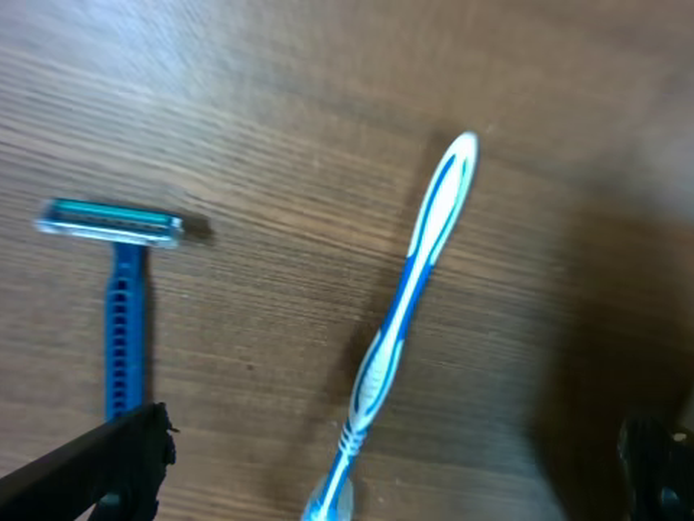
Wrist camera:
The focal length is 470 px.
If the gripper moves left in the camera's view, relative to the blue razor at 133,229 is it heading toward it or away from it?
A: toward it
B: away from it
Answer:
A
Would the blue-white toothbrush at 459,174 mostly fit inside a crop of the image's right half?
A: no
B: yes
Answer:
B
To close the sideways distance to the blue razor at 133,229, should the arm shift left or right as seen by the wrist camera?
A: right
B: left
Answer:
B
